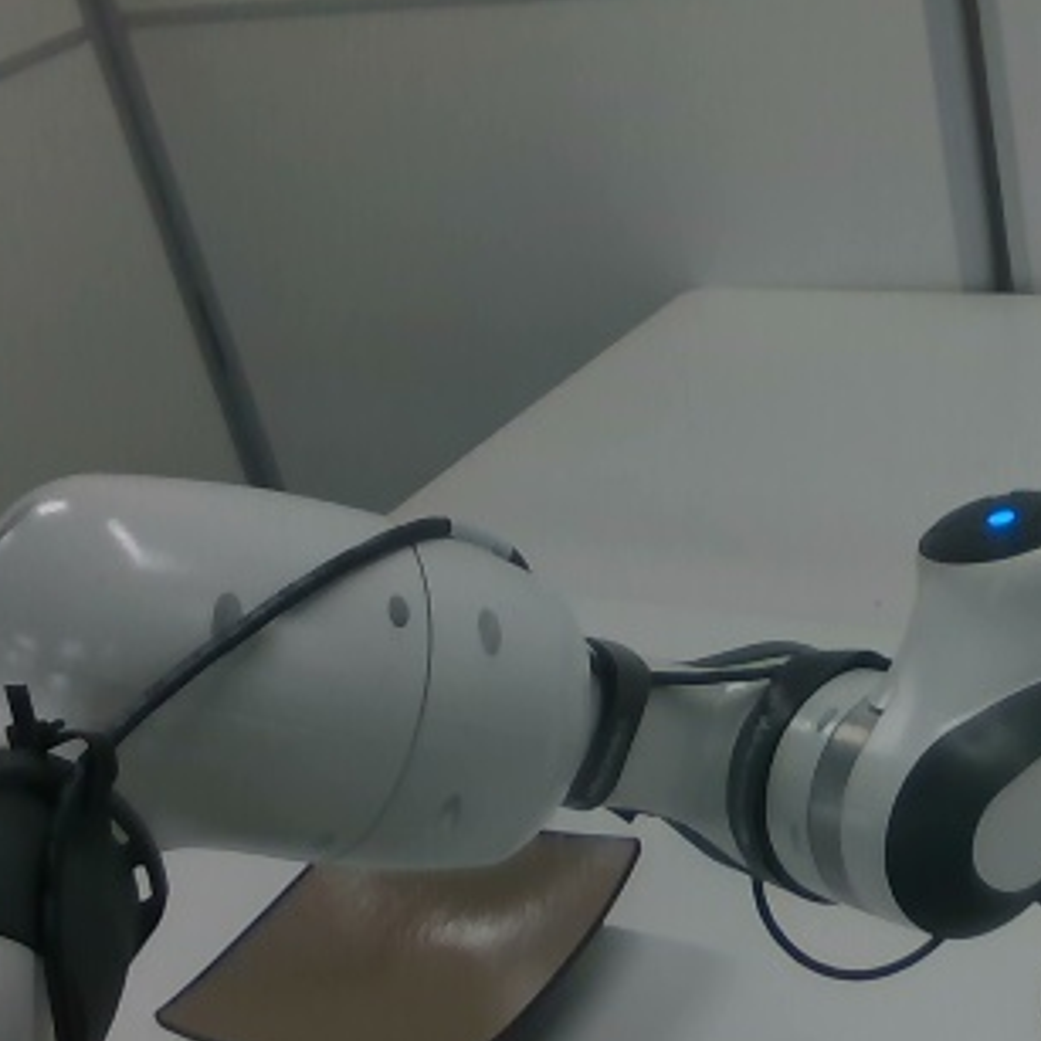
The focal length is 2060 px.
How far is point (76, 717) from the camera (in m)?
0.550
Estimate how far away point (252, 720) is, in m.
0.572
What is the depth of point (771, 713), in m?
0.818
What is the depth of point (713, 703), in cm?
82.9
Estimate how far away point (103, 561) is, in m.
0.554
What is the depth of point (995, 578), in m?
0.775
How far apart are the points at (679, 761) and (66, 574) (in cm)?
31.0
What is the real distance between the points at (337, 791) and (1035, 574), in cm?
29.5
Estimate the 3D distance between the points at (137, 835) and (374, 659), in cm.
8.4
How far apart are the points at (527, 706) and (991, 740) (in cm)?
20.9
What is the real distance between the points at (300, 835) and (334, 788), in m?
0.022
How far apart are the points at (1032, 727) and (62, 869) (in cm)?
37.1
